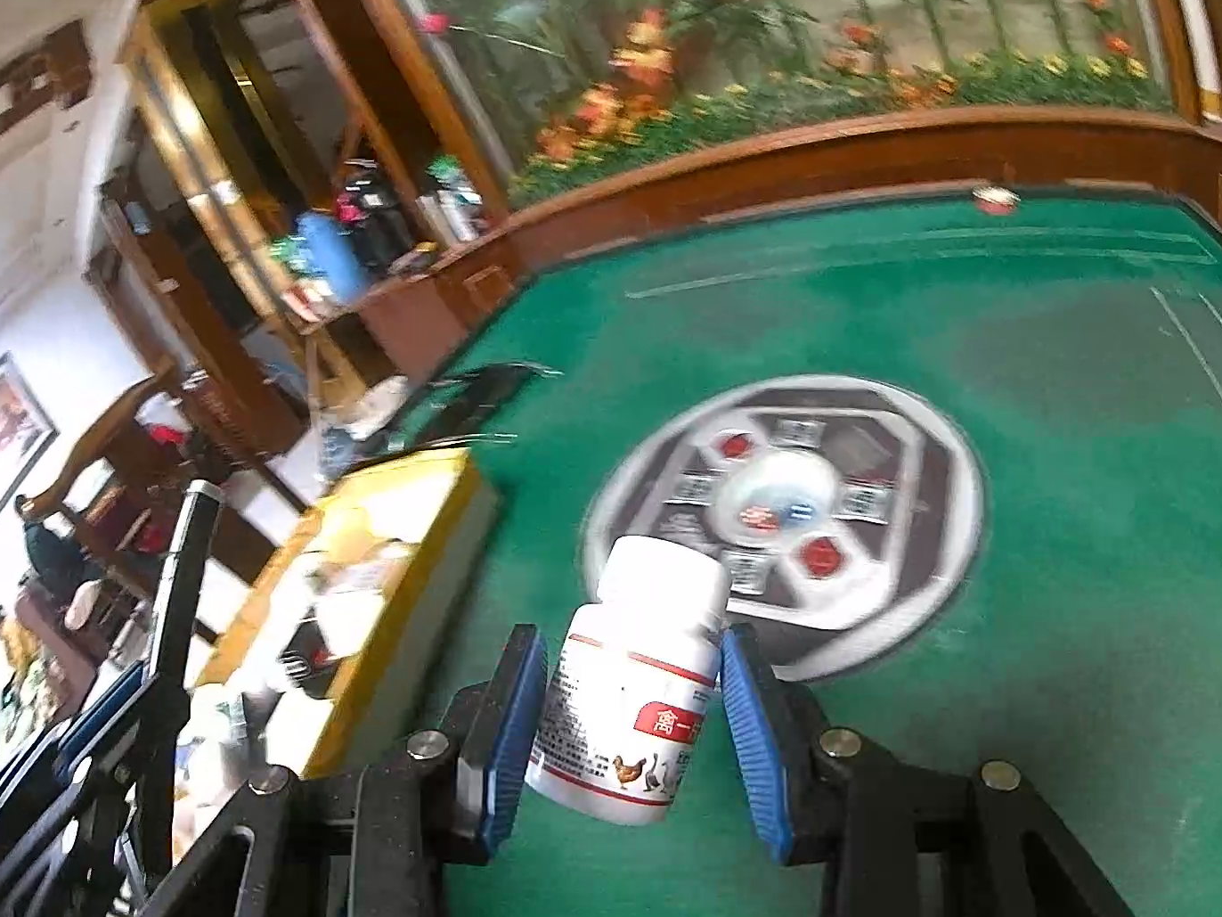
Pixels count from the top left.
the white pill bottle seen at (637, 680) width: 33mm
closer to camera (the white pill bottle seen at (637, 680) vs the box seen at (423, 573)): the white pill bottle
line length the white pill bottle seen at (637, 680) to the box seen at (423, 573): 192mm
